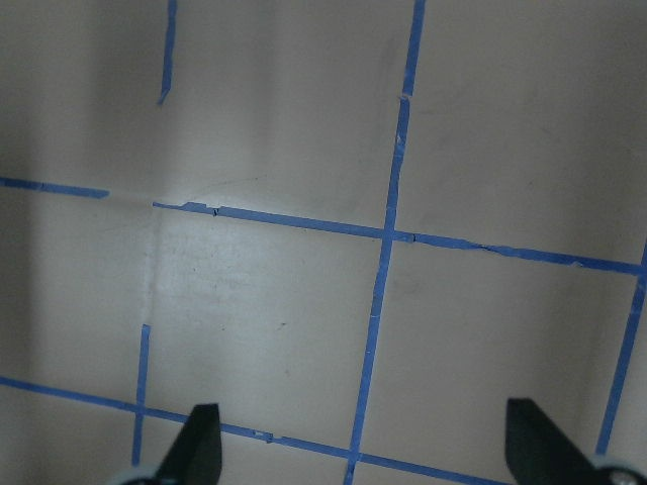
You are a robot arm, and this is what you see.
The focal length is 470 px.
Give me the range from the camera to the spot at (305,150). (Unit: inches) About 18 in.
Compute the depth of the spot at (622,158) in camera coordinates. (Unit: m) About 0.42 m.
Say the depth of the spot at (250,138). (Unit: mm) About 470 mm.
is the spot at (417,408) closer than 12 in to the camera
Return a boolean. False
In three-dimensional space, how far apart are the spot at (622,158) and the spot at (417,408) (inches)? About 12 in.
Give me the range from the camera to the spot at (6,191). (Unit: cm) About 52 cm.
